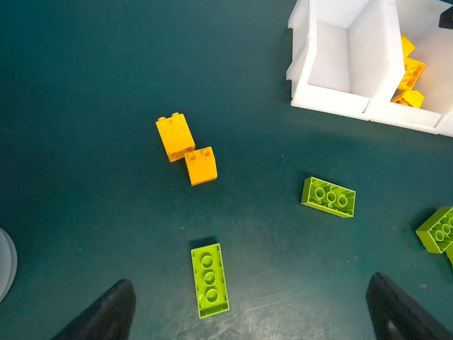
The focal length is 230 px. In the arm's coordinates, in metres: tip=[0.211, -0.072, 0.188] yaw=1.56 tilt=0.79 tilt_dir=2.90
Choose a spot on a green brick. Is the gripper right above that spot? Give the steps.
Green brick: at (210, 279)
Spot straight below the gripper: (210, 252)
Gap right in the picture ≈ 0.000 m
Gap up in the picture ≈ -0.025 m
Picture right, in the arm's axes = (cos(yaw), sin(yaw)) = (cos(1.56), sin(1.56)) = (0.011, 1.000)
Picture up, in the arm's axes = (-sin(yaw), cos(yaw)) = (-1.000, 0.011)
Move = gap right * picture right + gap up * picture up = 0.000 * (0.011, 1.000) + (-0.025) * (-1.000, 0.011) = (0.025, 0.000) m
New position = tip + move = (0.211, -0.072) + (0.025, 0.000) = (0.236, -0.072) m
Distance to move = sqrt(0.025^2 + 0.000^2) = 0.025 m
Lined up (within 0.02 m)? 0.025 >= 0.02, so no
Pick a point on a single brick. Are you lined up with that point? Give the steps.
Single brick: at (328, 197)
Spot straight below the gripper: (210, 252)
Gap right in the picture ≈ 0.150 m
Gap up in the picture ≈ 0.058 m
Picture right, in the arm's axes = (cos(yaw), sin(yaw)) = (cos(1.56), sin(1.56)) = (0.011, 1.000)
Picture up, in the arm's axes = (-sin(yaw), cos(yaw)) = (-1.000, 0.011)
Move = gap right * picture right + gap up * picture up = 0.150 * (0.011, 1.000) + 0.058 * (-1.000, 0.011) = (-0.056, 0.151) m
New position = tip + move = (0.211, -0.072) + (-0.056, 0.151) = (0.155, 0.079) m
Distance to move = sqrt((-0.056)^2 + 0.151^2) = 0.161 m
Lined up (within 0.02 m)? 0.161 >= 0.02, so no
